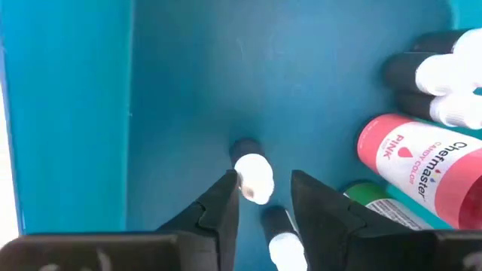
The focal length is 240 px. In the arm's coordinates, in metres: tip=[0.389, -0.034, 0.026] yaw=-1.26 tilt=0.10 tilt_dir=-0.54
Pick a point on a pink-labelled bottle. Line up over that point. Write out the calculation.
Pink-labelled bottle: pixel (422, 162)
Spot straight below the gripper: (264, 178)
Gap right in the image ~ 0.065 m
Gap up in the image ~ 0.010 m
Image right, in the arm's axes = (cos(yaw), sin(yaw)) = (cos(-1.26), sin(-1.26)) = (0.306, -0.952)
Image up, in the arm's axes = (-sin(yaw), cos(yaw)) = (0.952, 0.306)
Move = gap right * image right + gap up * image up = 0.065 * (0.306, -0.952) + 0.010 * (0.952, 0.306) = (0.029, -0.059) m
New position = tip + move = (0.389, -0.034) + (0.029, -0.059) = (0.418, -0.093) m
Distance to move = sqrt(0.029**2 + (-0.059)**2) = 0.066 m
Lined up before moving (within 0.02 m)? 0.066 >= 0.02, so no
